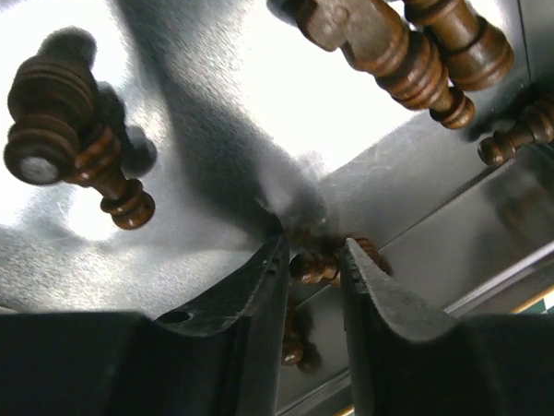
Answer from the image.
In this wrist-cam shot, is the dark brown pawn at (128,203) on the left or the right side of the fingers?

left

